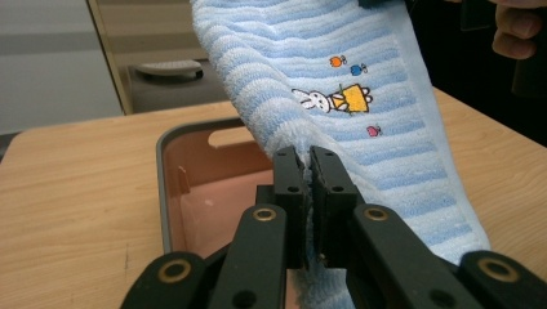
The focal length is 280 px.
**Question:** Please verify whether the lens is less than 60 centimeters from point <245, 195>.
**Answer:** Yes

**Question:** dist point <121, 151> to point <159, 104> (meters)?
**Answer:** 1.315 meters

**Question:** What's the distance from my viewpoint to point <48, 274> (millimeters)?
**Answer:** 258 millimeters

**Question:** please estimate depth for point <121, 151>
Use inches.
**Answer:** 15.8 inches

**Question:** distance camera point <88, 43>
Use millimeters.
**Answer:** 1134 millimeters

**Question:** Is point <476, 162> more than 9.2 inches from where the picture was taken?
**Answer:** Yes

